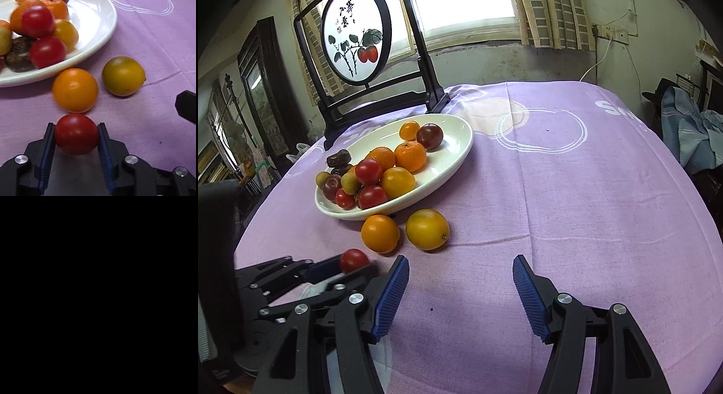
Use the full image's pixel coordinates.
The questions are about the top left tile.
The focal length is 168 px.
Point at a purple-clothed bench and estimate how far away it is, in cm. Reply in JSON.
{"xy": [173, 38], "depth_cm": 21.6}
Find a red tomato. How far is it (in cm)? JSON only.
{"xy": [77, 134], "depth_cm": 10.1}
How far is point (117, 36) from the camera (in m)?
0.213
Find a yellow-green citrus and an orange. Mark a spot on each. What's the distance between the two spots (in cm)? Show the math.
Yellow-green citrus: at (123, 76), depth ≈ 14.2 cm
Orange: at (75, 89), depth ≈ 12.9 cm
Offset across the image ≈ 4.3 cm
Depth offset = 14.2 - 12.9 = 1.3 cm
Distance = √(offset across the image² + depth offset²) = √(4.3² + 1.3²) = 4.5 cm
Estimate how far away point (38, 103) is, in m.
0.153
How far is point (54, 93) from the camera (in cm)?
13.5
